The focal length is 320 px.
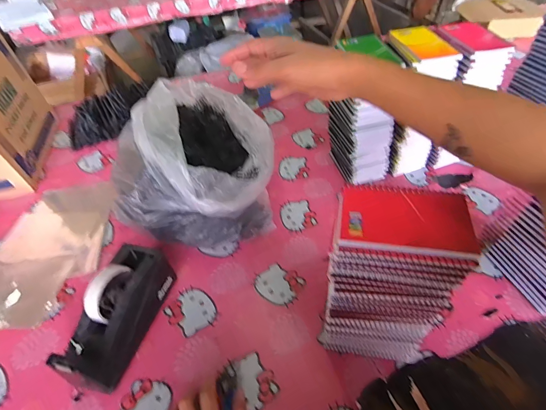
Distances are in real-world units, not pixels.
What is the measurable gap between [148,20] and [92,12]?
26.5 cm

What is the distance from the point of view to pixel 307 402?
468 mm

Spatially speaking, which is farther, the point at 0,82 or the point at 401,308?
the point at 0,82

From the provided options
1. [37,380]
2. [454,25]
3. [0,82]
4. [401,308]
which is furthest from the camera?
[0,82]

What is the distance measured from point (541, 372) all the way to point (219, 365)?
50.7cm

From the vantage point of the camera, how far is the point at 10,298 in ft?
2.07

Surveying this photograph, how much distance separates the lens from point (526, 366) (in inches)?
18.56

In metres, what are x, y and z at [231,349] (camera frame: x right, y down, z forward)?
(-0.065, 0.234, 0.529)

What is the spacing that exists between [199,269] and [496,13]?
1.54 m

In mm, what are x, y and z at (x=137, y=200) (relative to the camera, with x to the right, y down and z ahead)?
(-232, -7, 584)

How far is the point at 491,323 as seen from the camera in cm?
51.1

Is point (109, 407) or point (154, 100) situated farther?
point (154, 100)

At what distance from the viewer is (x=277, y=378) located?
1.620 feet

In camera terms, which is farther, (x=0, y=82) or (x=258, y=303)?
(x=0, y=82)

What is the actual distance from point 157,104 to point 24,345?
1.546 feet

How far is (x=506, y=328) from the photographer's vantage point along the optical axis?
1.652 ft

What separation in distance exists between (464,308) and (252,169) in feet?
1.53

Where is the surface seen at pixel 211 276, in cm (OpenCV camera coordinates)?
(-11.5, 13.5, 62.2)

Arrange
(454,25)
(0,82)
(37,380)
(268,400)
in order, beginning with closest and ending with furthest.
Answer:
(268,400)
(37,380)
(454,25)
(0,82)

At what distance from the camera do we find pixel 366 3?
223.1 cm

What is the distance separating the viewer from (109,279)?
509 mm

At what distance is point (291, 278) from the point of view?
1.972 feet

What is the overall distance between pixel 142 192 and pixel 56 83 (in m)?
1.80
